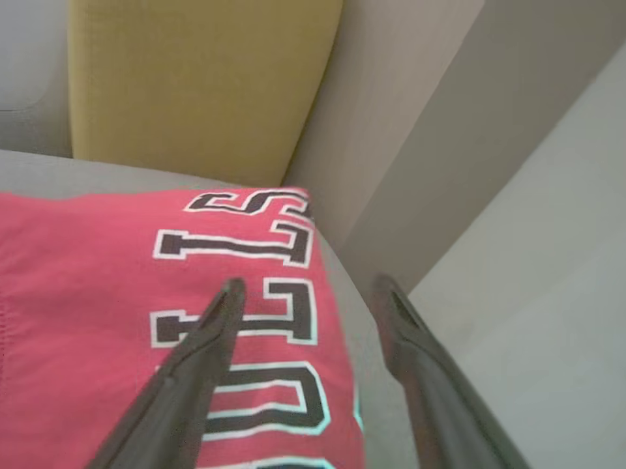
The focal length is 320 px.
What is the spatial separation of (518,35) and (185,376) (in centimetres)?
41.9

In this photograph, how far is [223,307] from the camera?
3.60 inches

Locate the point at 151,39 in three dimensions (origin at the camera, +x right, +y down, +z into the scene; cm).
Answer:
(-17.2, -20.8, 34.9)

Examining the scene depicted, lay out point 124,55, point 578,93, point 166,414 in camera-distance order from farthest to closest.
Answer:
point 578,93 > point 124,55 > point 166,414

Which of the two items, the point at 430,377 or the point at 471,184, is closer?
the point at 430,377

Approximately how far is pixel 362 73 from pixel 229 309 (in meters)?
0.405

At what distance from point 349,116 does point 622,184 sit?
13.56 inches

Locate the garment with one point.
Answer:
(83, 313)

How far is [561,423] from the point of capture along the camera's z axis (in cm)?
41.5

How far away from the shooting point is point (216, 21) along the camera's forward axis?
36.1 centimetres

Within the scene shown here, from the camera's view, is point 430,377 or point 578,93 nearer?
point 430,377

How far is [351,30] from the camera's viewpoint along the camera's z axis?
17.11 inches

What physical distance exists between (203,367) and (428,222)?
1.535 ft

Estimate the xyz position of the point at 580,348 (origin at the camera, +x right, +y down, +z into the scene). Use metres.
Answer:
(0.352, 0.150, 0.409)

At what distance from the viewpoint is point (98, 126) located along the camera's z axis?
391mm

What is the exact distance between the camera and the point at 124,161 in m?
0.422

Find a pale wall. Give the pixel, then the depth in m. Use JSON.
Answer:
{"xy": [538, 228], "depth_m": 0.464}

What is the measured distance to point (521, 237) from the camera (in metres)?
0.482

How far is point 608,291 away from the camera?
39.2cm
